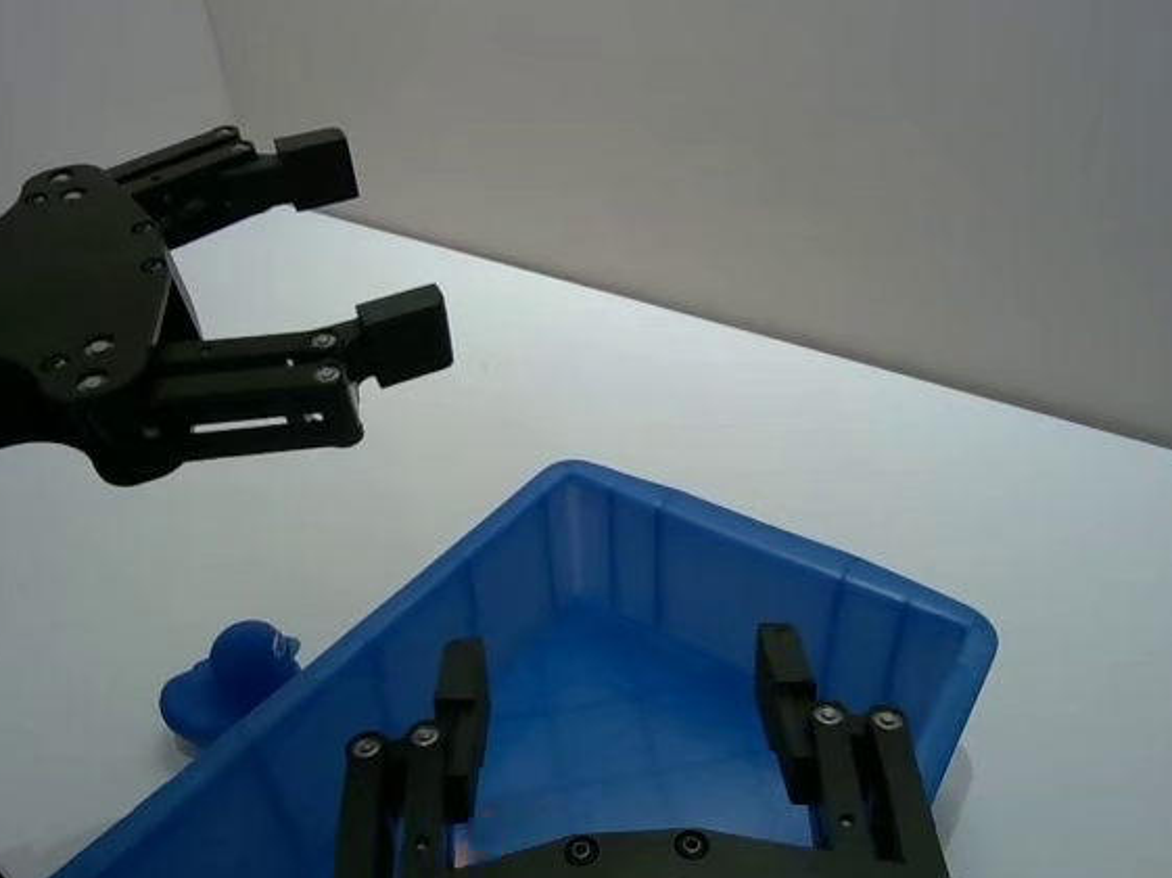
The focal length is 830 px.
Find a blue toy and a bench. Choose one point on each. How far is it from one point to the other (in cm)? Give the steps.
Blue toy: at (228, 680), depth ≈ 31.2 cm
Bench: at (686, 419), depth ≈ 49.8 cm
Offset across the image ≈ 22.1 cm
Depth offset = 49.8 − 31.2 = 18.6 cm
Straight-line distance = √(offset across the image² + depth offset²) = √(22.1² + 18.6²) = 28.9 cm
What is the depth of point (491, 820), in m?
0.291
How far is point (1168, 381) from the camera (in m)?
0.447
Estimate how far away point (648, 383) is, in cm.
53.1
